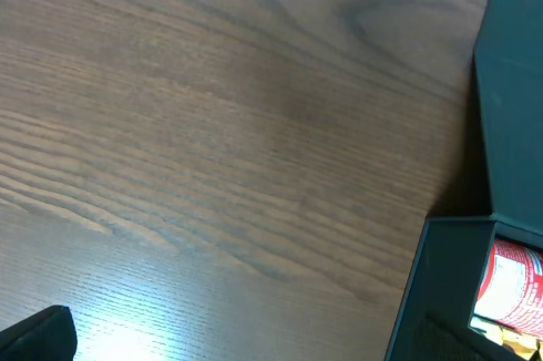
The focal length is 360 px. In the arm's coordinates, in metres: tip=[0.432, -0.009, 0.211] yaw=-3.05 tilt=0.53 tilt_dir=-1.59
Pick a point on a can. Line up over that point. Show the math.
Can: pixel (534, 295)
Going straight down, the gripper lands at: (223, 257)
Error right in the picture ≈ 0.219 m
Error up in the picture ≈ -0.020 m
Picture right, in the arm's axes = (cos(yaw), sin(yaw)) = (cos(-3.05), sin(-3.05)) = (-0.996, -0.091)
Picture up, in the arm's axes = (-sin(yaw), cos(yaw)) = (0.091, -0.996)
Move = error right × picture right + error up × picture up = 0.219 × (-0.996, -0.091) + (-0.020) × (0.091, -0.996) = (-0.220, 0.000) m
Goal = tip + move = (0.432, -0.009) + (-0.220, 0.000) = (0.212, -0.009) m
Length of the move = √((-0.220)² + 0.000²) = 0.220 m
Lined up already (within 0.02 m)? 0.220 ≥ 0.02, so no
